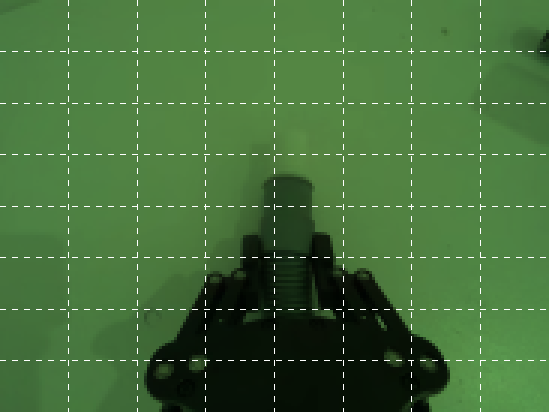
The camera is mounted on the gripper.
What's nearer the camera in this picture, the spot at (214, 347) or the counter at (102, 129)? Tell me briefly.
The spot at (214, 347) is in front.
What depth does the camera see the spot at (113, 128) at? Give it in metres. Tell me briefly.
About 0.212 meters.
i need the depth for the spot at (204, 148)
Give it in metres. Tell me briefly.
Depth: 0.209 meters.
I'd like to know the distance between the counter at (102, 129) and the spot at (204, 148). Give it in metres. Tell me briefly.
Around 0.067 meters.
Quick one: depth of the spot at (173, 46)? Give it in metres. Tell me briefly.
0.238 meters.
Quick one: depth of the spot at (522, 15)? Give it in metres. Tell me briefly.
About 0.248 meters.
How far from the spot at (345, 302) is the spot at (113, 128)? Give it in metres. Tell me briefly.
Just about 0.174 meters.
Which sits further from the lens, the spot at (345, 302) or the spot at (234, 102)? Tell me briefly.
Farther: the spot at (234, 102)
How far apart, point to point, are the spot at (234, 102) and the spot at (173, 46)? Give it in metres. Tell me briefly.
Best guess: 0.066 meters.
